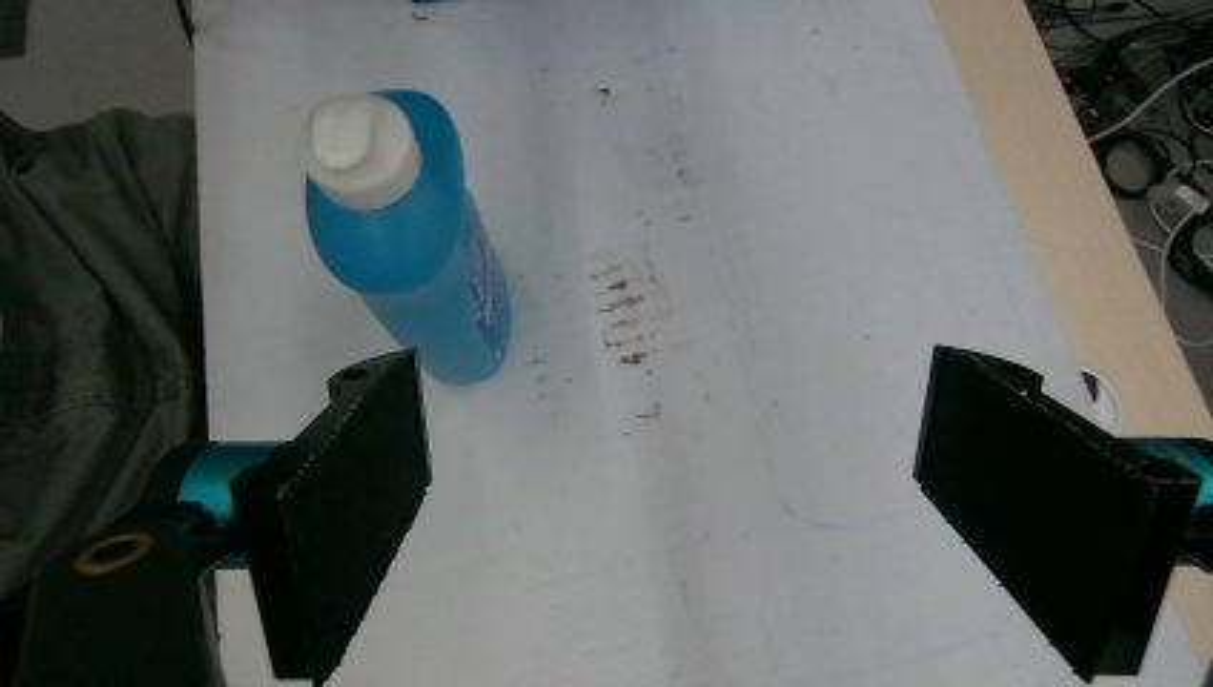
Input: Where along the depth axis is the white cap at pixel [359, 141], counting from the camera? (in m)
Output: I'd say 0.169 meters.
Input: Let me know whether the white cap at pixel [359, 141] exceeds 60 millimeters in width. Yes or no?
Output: no
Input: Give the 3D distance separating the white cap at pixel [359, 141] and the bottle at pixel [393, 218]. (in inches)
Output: Roughly 1.2 inches in a straight line.
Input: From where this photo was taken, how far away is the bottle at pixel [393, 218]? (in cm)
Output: Close to 19.4 centimeters.
